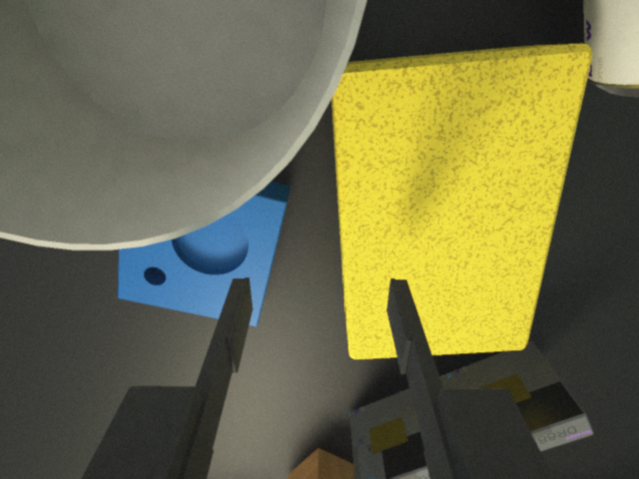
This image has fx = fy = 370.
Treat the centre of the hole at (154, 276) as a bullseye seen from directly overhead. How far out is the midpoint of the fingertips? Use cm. 7.2
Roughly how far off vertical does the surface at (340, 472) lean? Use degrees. 0
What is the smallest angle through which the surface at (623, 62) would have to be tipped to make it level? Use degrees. 83
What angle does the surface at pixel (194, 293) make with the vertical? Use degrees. 90
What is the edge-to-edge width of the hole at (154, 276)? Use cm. 0.9
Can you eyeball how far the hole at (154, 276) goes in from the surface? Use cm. 0.9
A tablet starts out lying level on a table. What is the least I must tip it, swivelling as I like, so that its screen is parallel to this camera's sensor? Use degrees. 27
